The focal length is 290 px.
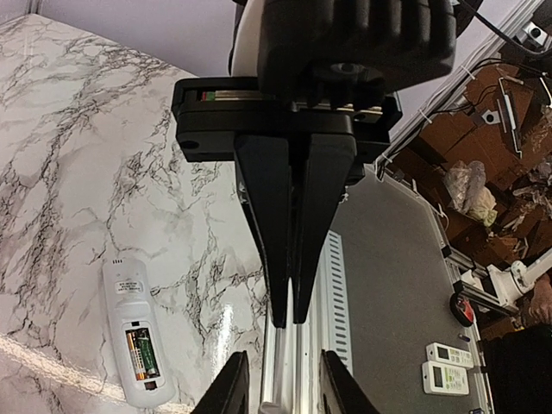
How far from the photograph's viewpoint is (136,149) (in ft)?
1.199

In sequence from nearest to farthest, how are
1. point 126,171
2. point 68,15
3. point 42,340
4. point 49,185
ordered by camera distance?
point 42,340 → point 49,185 → point 126,171 → point 68,15

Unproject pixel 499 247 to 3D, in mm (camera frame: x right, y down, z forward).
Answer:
(2263, 351, 2425)

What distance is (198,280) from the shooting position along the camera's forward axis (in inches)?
12.06

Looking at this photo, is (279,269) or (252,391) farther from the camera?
(252,391)

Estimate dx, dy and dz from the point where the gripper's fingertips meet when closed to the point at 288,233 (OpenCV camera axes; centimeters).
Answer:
(0.2, -4.5, 2.0)

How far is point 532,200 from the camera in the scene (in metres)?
2.238

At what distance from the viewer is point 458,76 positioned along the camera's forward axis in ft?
1.808

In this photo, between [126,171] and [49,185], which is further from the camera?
[126,171]

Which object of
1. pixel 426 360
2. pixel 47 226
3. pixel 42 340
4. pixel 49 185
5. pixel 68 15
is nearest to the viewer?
pixel 42 340

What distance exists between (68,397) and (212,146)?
0.240 metres

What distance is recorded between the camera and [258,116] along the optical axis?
4.23 inches

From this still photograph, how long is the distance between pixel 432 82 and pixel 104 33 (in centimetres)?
78.9

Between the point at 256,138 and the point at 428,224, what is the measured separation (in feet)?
2.501

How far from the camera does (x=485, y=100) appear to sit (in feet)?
2.110

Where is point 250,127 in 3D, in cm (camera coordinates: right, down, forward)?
(-1.2, -3.2, 10.7)

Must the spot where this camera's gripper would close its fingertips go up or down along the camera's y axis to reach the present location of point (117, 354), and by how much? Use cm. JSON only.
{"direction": "down", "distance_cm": 6.9}

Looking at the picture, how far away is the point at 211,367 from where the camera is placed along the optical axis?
0.253 meters

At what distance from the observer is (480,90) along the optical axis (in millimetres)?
623

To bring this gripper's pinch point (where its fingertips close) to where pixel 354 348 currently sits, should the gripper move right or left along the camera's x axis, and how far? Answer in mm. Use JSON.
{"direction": "right", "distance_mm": 98}

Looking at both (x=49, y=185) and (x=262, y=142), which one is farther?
(x=49, y=185)

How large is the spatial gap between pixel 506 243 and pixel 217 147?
132.60 inches

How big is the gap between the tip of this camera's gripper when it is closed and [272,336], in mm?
235

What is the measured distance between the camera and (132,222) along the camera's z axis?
30.2cm

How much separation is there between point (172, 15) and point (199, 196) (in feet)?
1.443

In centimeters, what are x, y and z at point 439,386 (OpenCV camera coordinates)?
(25.8, 28.3, 36.9)

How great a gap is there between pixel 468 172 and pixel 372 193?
1493 mm
